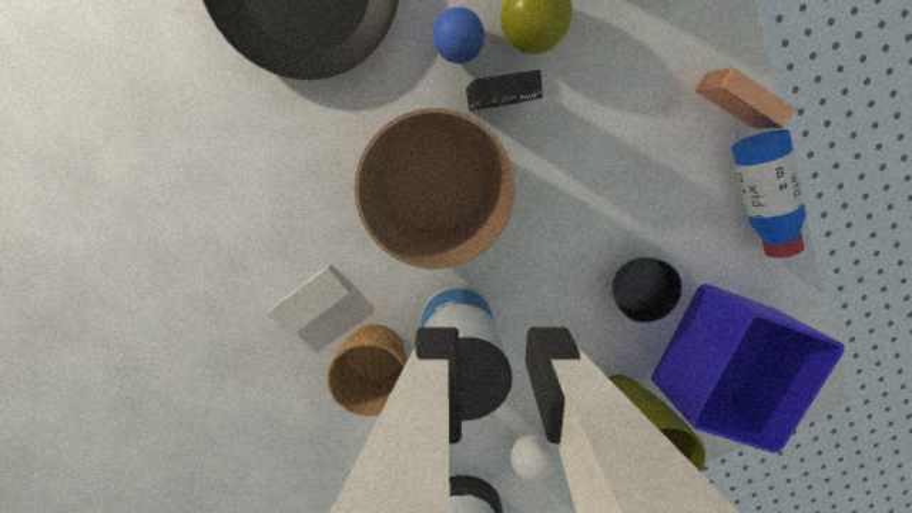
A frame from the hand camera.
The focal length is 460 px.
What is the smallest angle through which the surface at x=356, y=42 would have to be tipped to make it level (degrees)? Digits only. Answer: 34
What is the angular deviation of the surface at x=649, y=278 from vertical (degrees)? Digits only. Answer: 90
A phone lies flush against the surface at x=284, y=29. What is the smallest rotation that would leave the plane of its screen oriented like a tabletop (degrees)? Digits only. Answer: 0
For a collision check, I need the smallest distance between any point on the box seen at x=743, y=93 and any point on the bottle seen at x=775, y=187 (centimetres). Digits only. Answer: 0.6
